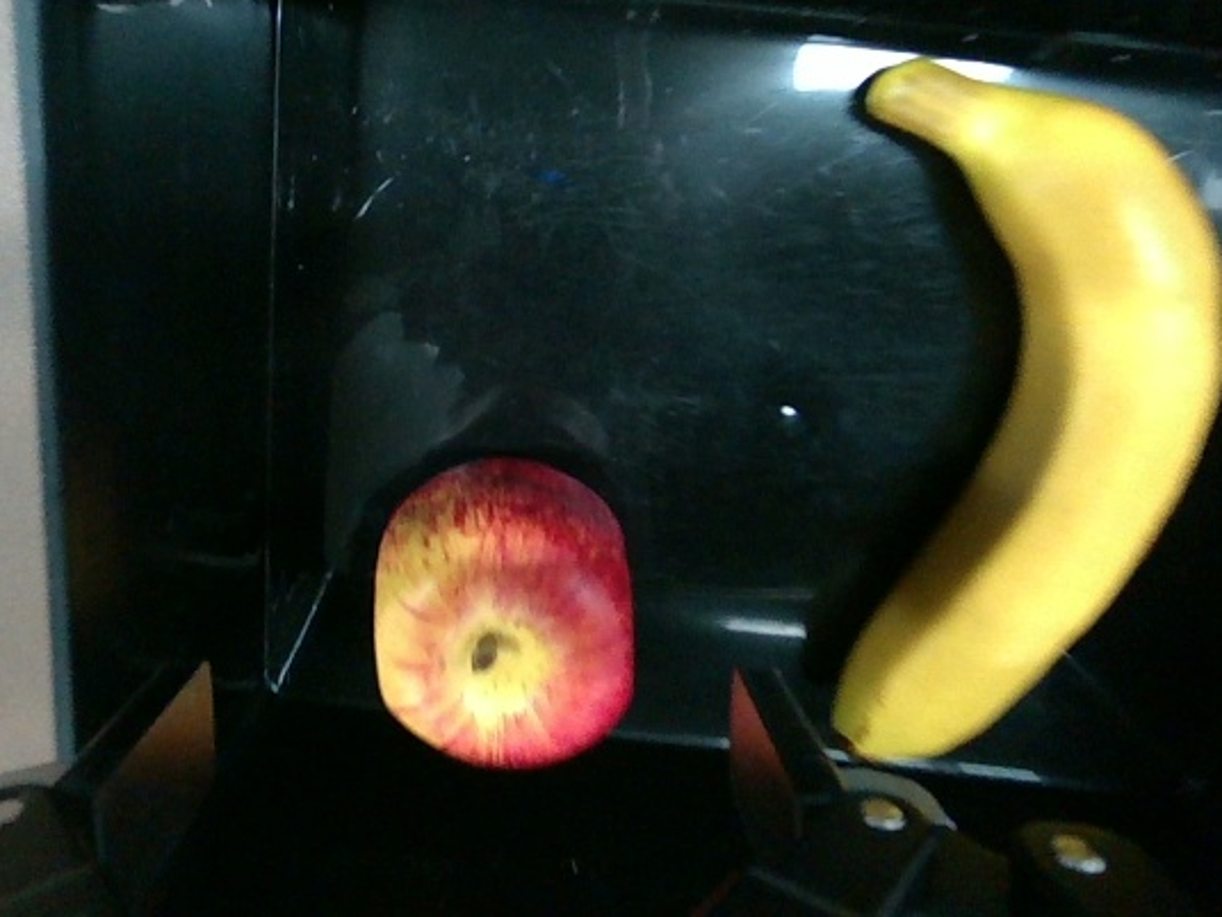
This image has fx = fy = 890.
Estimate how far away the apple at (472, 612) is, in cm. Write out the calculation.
Physical size ≈ 6.0 cm
Endpoints: (375, 612), (632, 612)
Size in pixels = 632 - 375 = 257 px
Distance from the camera = focal length · physical size / size in pixels = 890 · 6.0 / 257 = 20.8 cm
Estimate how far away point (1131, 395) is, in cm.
20.4
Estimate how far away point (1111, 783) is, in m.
0.274
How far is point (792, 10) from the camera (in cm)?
22.3
